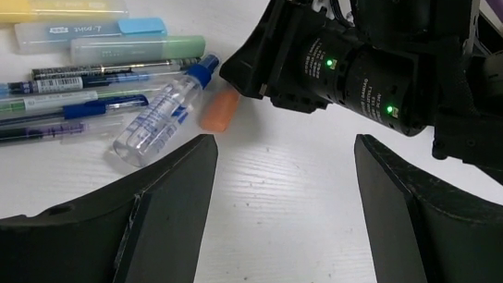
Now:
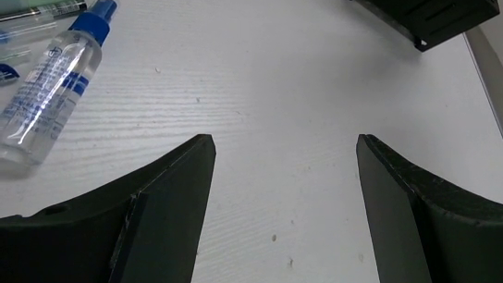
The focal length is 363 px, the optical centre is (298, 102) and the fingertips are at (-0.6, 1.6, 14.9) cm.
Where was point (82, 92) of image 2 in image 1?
[182, 122]
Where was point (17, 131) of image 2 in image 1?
[136, 142]
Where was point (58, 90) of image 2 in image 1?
[169, 117]
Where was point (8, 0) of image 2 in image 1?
[155, 52]
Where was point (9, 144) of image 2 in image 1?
[130, 148]
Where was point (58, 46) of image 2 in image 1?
[174, 85]
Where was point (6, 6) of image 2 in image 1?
[153, 56]
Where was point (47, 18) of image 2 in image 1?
[176, 68]
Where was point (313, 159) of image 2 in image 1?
[355, 223]
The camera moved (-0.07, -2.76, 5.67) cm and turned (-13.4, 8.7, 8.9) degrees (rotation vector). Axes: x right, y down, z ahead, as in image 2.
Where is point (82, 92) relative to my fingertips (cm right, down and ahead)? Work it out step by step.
In image 1: (182, 122)
Lens distortion: too large to triangulate
Depth by eye ≈ 23.9 cm
Right of the camera ≈ -14.4 cm
Down from the camera ≈ -0.6 cm
Offset = (right, down, depth) − fingertips = (-14.4, -0.6, 23.9) − (-0.6, 1.6, 14.9) = (-13.8, -2.2, 9.0) cm
Between the fingers? no
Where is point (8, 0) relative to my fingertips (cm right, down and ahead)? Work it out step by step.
In image 1: (155, 52)
Lens distortion: small
With the camera's turn undone = (155, 52) rotated by (13.4, -8.7, -8.9) degrees = (62, -15)
Shift in x = 62 − 8 = 54 px
Pixels from centre = 62 − 298 = -236 px
Depth = (focal length × move right − pixels from centre × move ahead) ÷ shift = (363 × (-0.07) − (-236) × 5.67) ÷ 54 = (-25.41 − (-1338.12)) ÷ 54 = 1312.71 ÷ 54 = 24.3 cm
Right of the camera ≈ -19.7 cm
Down from the camera ≈ -6.9 cm
Offset = (right, down, depth) − fingertips = (-19.7, -6.9, 24.3) − (-0.6, 1.6, 14.9) = (-19.1, -8.5, 9.4) cm
Between the fingers? no
